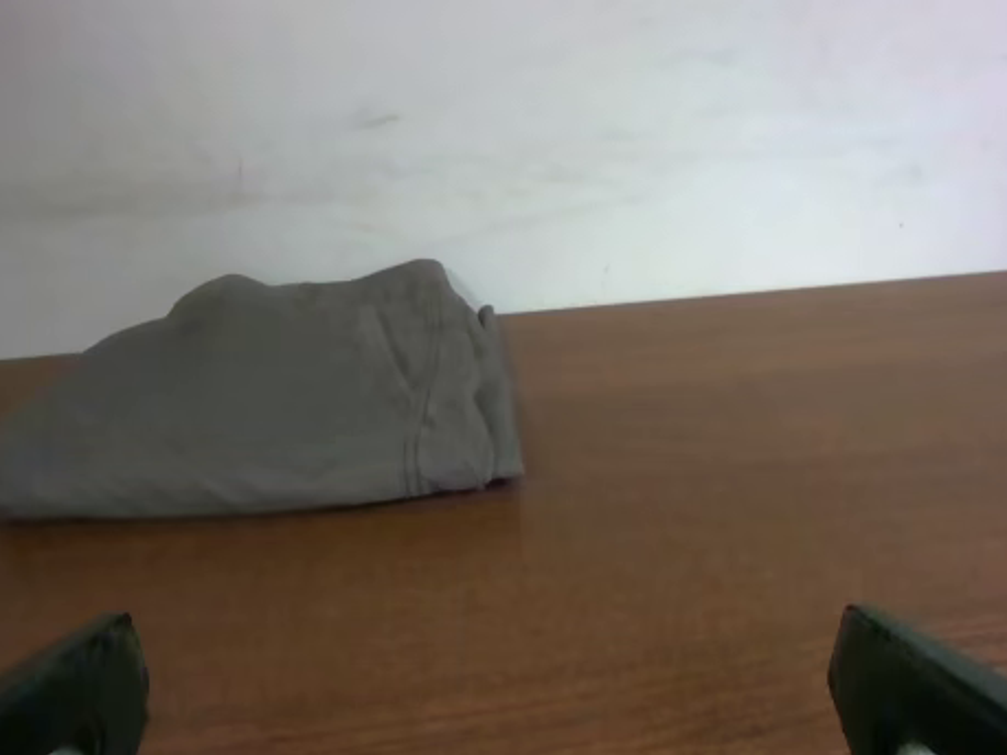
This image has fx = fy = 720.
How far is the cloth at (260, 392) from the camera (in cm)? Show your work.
Actual size ≈ 31.5 cm
Opposite edges: (16, 410), (508, 374)
Size in pixels = √((508 − 16)² + (410 − 374)²) = 493 px
Depth = focal length × actual size / size in pixels = 720 × 31.5 / 493 = 46.0 cm
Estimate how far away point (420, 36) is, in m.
0.529
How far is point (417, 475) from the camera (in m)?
0.397
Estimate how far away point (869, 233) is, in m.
0.628
